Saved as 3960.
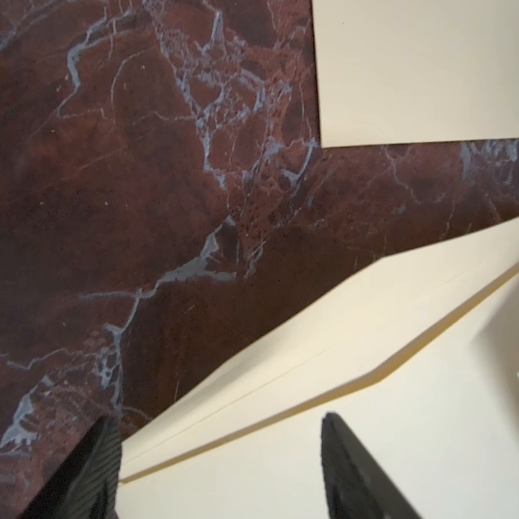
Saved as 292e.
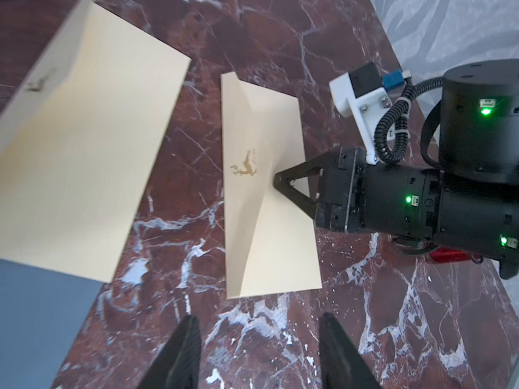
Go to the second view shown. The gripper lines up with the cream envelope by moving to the left.
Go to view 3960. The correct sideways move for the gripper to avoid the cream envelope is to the left.
